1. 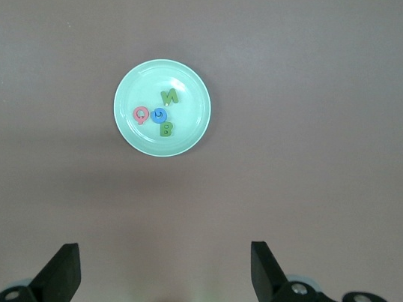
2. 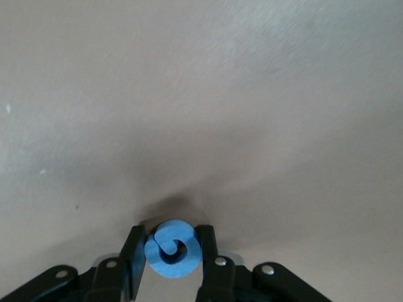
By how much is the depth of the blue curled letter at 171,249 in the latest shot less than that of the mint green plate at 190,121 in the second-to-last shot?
18.4 inches
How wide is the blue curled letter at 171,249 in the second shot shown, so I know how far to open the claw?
1.2 inches
